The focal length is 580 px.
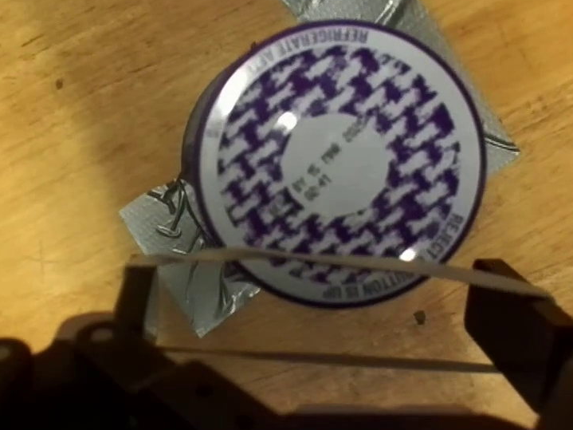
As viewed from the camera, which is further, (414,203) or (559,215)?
(559,215)

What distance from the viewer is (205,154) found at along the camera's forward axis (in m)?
0.14

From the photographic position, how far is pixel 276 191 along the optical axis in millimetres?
138

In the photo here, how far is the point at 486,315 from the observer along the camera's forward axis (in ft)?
0.53

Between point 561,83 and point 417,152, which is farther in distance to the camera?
point 561,83

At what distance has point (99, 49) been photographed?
26.1 centimetres

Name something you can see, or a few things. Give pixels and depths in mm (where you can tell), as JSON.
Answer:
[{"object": "lid", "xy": [341, 169], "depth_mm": 138}, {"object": "rubber band", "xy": [341, 258]}]

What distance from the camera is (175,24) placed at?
0.859 ft

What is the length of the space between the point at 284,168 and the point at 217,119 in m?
0.02

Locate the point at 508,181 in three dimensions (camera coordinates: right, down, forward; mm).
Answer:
(97, -15, 275)

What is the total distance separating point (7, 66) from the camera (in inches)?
10.23

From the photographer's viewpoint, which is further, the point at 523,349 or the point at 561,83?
the point at 561,83

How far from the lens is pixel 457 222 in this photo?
0.461 ft

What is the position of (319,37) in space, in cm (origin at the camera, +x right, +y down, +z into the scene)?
(0.7, -4.0, 13.4)

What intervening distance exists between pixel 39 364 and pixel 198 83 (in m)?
0.18

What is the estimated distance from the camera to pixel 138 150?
26.6 cm

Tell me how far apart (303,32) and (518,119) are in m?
0.17

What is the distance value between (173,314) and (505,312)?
16.4 cm
